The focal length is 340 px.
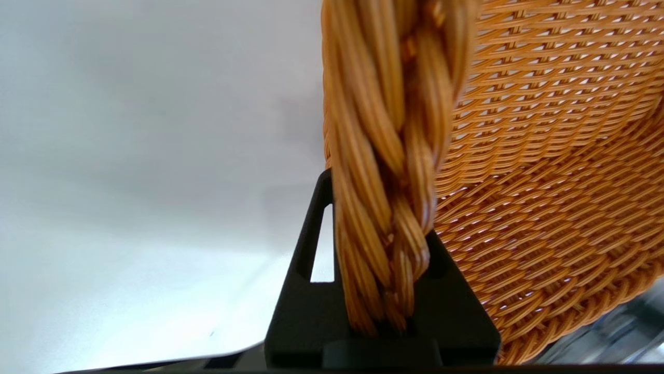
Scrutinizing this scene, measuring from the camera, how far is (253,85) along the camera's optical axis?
17.7 cm

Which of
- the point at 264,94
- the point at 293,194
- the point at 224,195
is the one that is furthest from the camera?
the point at 293,194

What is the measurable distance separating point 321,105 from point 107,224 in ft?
0.444

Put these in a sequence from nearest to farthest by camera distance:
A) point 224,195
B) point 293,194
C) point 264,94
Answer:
point 264,94
point 224,195
point 293,194

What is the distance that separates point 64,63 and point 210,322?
194 mm

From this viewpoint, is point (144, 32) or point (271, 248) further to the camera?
point (271, 248)

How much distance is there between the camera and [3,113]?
0.441 ft

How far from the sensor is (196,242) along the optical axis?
212mm

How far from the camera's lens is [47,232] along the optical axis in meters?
0.166

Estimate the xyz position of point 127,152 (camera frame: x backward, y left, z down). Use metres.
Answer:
(-0.164, 0.103, -0.019)

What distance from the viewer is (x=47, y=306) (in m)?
0.186

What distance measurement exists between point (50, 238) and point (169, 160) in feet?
0.228

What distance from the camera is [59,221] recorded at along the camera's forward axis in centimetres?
16.6

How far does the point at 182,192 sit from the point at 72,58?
7.9 centimetres

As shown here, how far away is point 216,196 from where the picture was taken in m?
0.201

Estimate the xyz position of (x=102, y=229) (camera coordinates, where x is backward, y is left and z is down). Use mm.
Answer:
(-178, 126, 20)

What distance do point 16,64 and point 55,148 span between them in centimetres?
3.6

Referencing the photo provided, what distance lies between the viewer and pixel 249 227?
0.225 meters

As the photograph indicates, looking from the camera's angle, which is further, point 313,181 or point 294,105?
point 313,181

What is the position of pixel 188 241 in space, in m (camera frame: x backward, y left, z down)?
(-0.208, 0.093, 0.031)

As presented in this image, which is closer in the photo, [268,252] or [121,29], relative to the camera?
[121,29]

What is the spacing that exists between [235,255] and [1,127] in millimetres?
137

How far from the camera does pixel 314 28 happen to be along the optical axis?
176 mm
